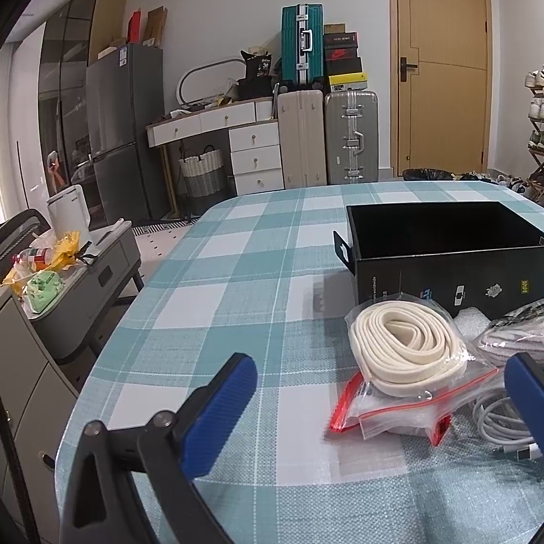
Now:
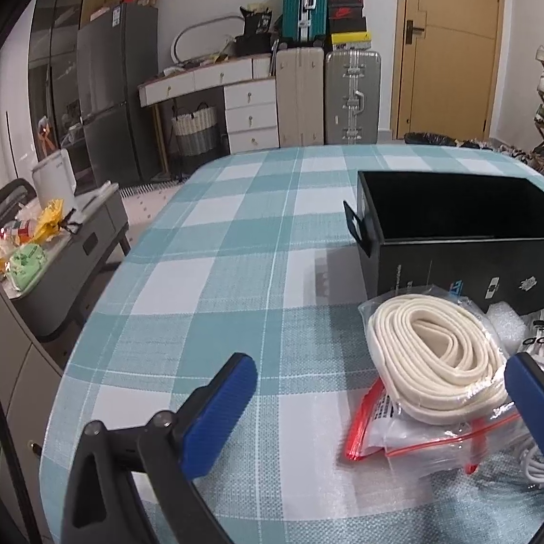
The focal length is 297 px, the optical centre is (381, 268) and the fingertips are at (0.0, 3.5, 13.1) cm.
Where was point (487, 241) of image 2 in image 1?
[450, 254]
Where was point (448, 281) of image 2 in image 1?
[418, 290]
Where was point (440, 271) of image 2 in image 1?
[409, 281]
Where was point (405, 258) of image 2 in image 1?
[378, 271]
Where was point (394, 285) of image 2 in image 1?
[372, 295]
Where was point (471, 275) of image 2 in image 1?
[439, 285]
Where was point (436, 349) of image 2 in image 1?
[403, 340]
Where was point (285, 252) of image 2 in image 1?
[288, 277]
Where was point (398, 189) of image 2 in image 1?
[377, 217]
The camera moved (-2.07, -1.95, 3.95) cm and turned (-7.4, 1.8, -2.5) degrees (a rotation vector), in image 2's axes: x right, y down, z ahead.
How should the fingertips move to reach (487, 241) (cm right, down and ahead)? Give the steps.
In image 1: (450, 254)
Lens distortion: too large to triangulate
Depth by eye ≈ 16.5 cm
Right of the camera ≈ 6.2 cm
Down from the camera ≈ -1.6 cm
Offset = (right, down, depth) - fingertips = (6.2, -1.6, 16.5) - (0.0, 3.5, 13.1) = (6.2, -5.1, 3.4) cm
Between the fingers? no
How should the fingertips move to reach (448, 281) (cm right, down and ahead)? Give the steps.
In image 1: (418, 290)
Lens distortion: small
With the camera's turn undone = (418, 290) rotated by (7.4, -1.8, 2.5) degrees = (408, 253)
Disparity in x = 408 - 448 = -40 px
Pixels from centre = 408 - 381 = 27 px
Depth = (focal length * move right - pixels from centre * move ahead) / disparity = (297 * (-2.07) - 27 * 3.95) / (-40) = (-614.79 - 106.65) / (-40) = -721.44 / (-40) = 18.0 cm
Right of the camera = (x - centre x) * depth / focal length = (448 - 381) * 18.0 / 297 = 4.1 cm
Down from the camera = (y - centre y) * depth / focal length = (281 - 268) * 18.0 / 297 = 0.8 cm
Offset = (right, down, depth) - fingertips = (4.1, 0.8, 18.0) - (0.0, 3.5, 13.1) = (4.1, -2.7, 4.9) cm
Between the fingers? no
